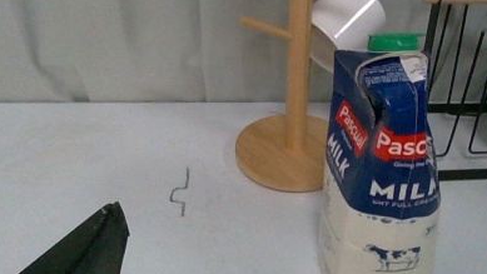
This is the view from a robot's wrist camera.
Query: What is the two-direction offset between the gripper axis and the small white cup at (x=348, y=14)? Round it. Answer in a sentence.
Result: To center the small white cup at (x=348, y=14) on the tool axis, the gripper moves 6cm to the right and 9cm down.
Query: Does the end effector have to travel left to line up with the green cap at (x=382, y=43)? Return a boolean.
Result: False
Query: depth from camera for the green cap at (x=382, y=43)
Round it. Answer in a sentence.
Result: Seen from the camera, the green cap at (x=382, y=43) lies at a depth of 30cm.
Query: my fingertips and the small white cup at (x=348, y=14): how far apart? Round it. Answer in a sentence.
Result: Right now, the small white cup at (x=348, y=14) is 38cm from the gripper tips.
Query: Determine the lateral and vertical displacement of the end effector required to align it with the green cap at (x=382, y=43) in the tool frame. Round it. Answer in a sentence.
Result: The in-plane displacement from the gripper axis to the green cap at (x=382, y=43) amounts to 6cm to the right and 5cm down.
